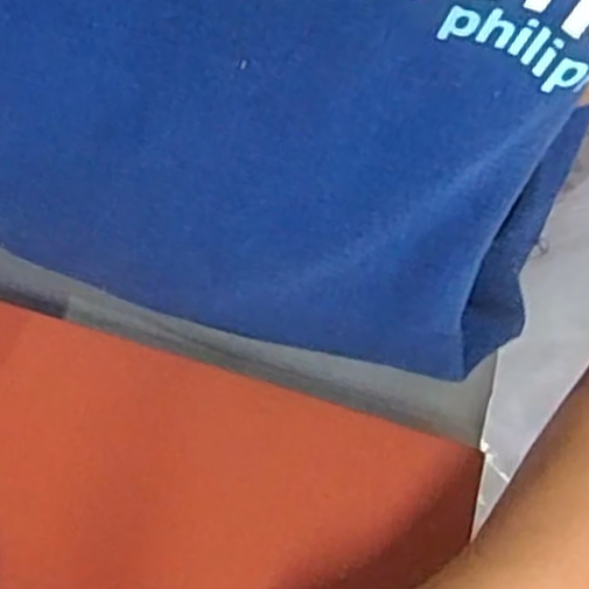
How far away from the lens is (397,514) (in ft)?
1.151

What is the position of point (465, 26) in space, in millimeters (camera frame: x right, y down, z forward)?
(35, -56, 184)

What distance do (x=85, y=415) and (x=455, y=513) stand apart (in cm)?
16.0

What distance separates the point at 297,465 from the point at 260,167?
162 millimetres

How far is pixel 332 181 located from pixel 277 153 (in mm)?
18

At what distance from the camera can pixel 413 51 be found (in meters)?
0.194

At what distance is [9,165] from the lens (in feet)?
0.965

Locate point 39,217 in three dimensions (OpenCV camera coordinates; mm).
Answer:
(-101, -31, 325)

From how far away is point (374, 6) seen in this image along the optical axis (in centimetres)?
18.5

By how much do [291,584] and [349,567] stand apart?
0.94 inches

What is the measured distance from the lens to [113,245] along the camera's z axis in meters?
0.321

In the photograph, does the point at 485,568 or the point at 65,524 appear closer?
the point at 485,568

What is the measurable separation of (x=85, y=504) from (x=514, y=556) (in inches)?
6.58

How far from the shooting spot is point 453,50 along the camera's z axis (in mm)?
190

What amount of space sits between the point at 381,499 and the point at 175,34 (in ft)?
0.714

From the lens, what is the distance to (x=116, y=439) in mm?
358

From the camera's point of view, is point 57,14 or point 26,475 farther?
point 26,475

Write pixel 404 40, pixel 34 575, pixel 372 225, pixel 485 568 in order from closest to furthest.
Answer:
pixel 404 40 → pixel 372 225 → pixel 485 568 → pixel 34 575

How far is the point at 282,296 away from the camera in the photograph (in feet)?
1.037

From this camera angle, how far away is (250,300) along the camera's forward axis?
32.6 cm

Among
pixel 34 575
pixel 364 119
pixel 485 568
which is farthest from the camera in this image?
pixel 34 575

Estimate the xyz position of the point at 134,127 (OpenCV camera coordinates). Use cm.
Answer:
(-4.8, -5.0, 24.8)
